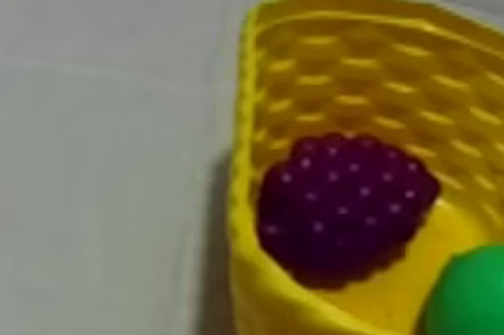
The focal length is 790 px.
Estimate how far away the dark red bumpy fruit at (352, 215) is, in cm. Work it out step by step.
Actual size ≈ 6.7 cm
Edge pixels: (291, 154), (393, 256)
Size in the image = √((393 - 291)² + (256 - 154)²) = 144 px
Distance = focal length · actual size / size in the image = 790 · 6.7 / 144 = 36.8 cm
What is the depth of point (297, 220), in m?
0.34
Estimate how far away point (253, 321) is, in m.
0.25
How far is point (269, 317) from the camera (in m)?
0.24
